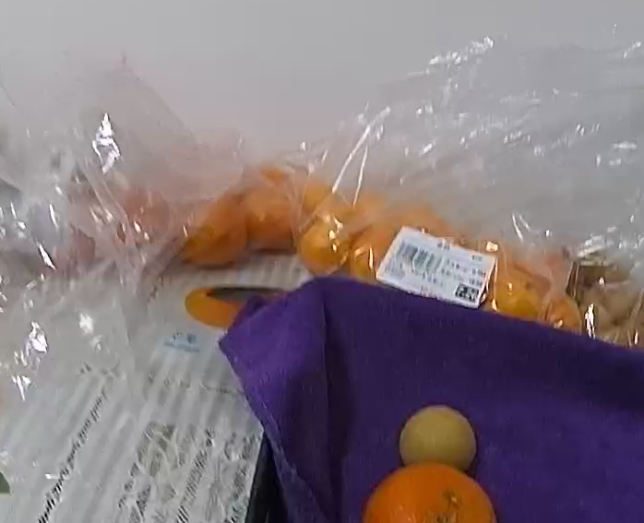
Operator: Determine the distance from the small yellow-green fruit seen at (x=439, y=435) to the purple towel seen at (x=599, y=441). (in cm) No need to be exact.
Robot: 10 cm.
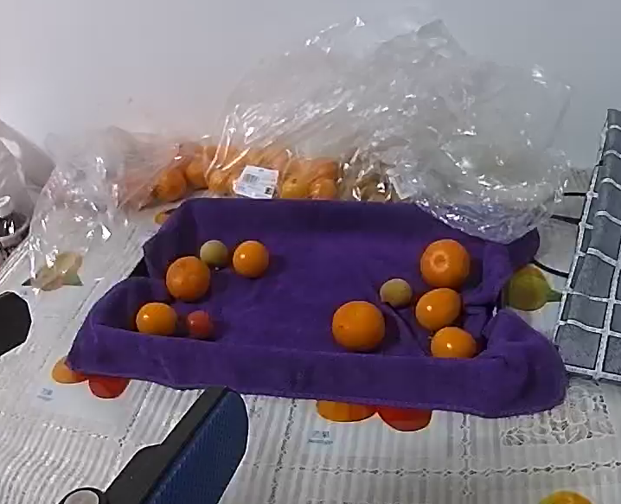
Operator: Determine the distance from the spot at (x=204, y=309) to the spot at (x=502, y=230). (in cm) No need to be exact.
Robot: 28 cm.
